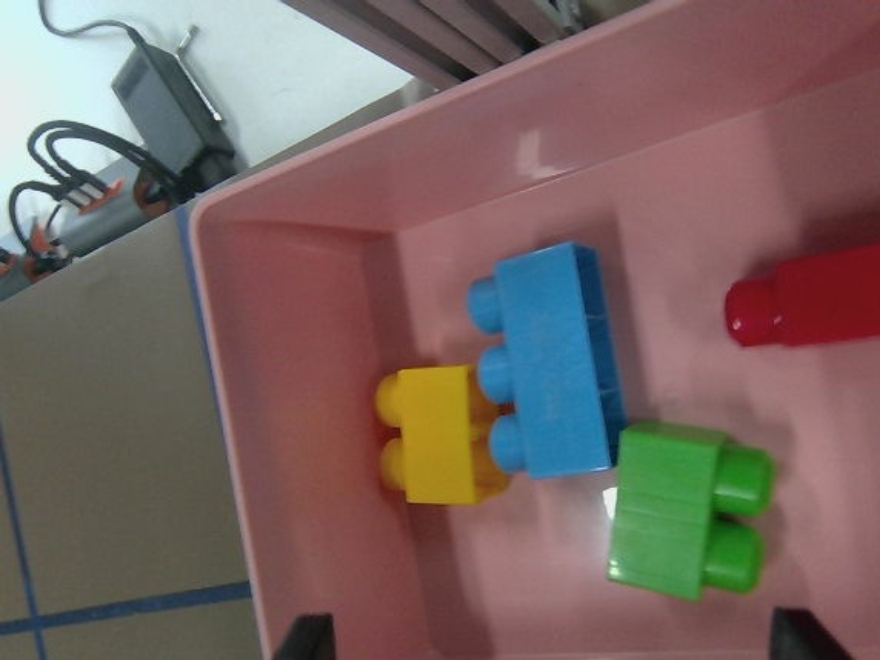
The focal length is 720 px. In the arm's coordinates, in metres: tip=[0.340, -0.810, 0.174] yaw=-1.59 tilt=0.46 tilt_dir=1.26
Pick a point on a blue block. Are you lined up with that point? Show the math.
Blue block: pixel (556, 370)
Going straight down, the gripper lands at: (673, 517)
Offset right in the image ~ -0.046 m
Offset up in the image ~ 0.059 m
Image right, in the arm's axes = (cos(yaw), sin(yaw)) = (cos(-1.59), sin(-1.59)) = (-0.019, -1.000)
Image up, in the arm's axes = (-sin(yaw), cos(yaw)) = (1.000, -0.019)
Move = offset right * image right + offset up * image up = -0.046 * (-0.019, -1.000) + 0.059 * (1.000, -0.019) = (0.060, 0.045) m
New position = tip + move = (0.340, -0.810) + (0.060, 0.045) = (0.400, -0.765) m
Length of the move = sqrt(0.060**2 + 0.045**2) = 0.075 m
Lined up (within 0.02 m)? 0.075 >= 0.02, so no
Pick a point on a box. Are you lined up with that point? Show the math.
Box: pixel (705, 142)
Going straight down, the gripper lands at: (673, 517)
Offset right in the image ~ 0.013 m
Offset up in the image ~ 0.152 m
Image right, in the arm's axes = (cos(yaw), sin(yaw)) = (cos(-1.59), sin(-1.59)) = (-0.019, -1.000)
Image up, in the arm's axes = (-sin(yaw), cos(yaw)) = (1.000, -0.019)
Move = offset right * image right + offset up * image up = 0.013 * (-0.019, -1.000) + 0.152 * (1.000, -0.019) = (0.152, -0.016) m
New position = tip + move = (0.340, -0.810) + (0.152, -0.016) = (0.492, -0.826) m
Length of the move = sqrt(0.152**2 + (-0.016)**2) = 0.153 m
Lined up (within 0.02 m)? 0.153 >= 0.02, so no
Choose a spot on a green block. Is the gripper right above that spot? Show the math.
Green block: pixel (685, 476)
Going straight down, the gripper lands at: (673, 517)
Offset right in the image ~ 0.006 m
Offset up in the image ~ 0.016 m
Image right, in the arm's axes = (cos(yaw), sin(yaw)) = (cos(-1.59), sin(-1.59)) = (-0.019, -1.000)
Image up, in the arm's axes = (-sin(yaw), cos(yaw)) = (1.000, -0.019)
Move = offset right * image right + offset up * image up = 0.006 * (-0.019, -1.000) + 0.016 * (1.000, -0.019) = (0.016, -0.006) m
New position = tip + move = (0.340, -0.810) + (0.016, -0.006) = (0.356, -0.816) m
Length of the move = sqrt(0.016**2 + (-0.006)**2) = 0.017 m
Lined up (within 0.02 m)? 0.017 < 0.02, so yes
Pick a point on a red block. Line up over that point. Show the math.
Red block: pixel (839, 296)
Going straight down, the gripper lands at: (673, 517)
Offset right in the image ~ 0.061 m
Offset up in the image ~ 0.083 m
Image right, in the arm's axes = (cos(yaw), sin(yaw)) = (cos(-1.59), sin(-1.59)) = (-0.019, -1.000)
Image up, in the arm's axes = (-sin(yaw), cos(yaw)) = (1.000, -0.019)
Move = offset right * image right + offset up * image up = 0.061 * (-0.019, -1.000) + 0.083 * (1.000, -0.019) = (0.082, -0.063) m
New position = tip + move = (0.340, -0.810) + (0.082, -0.063) = (0.422, -0.873) m
Length of the move = sqrt(0.082**2 + (-0.063)**2) = 0.103 m
Lined up already (within 0.02 m)? 0.103 >= 0.02, so no
